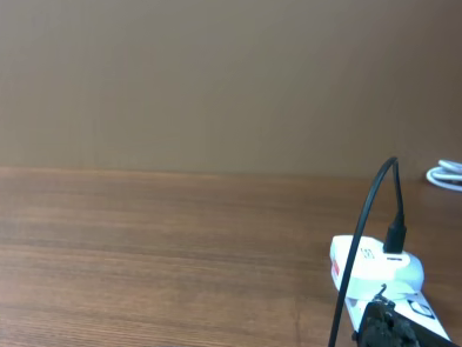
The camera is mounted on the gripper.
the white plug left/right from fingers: 182 mm to the right
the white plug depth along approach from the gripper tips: 190 mm
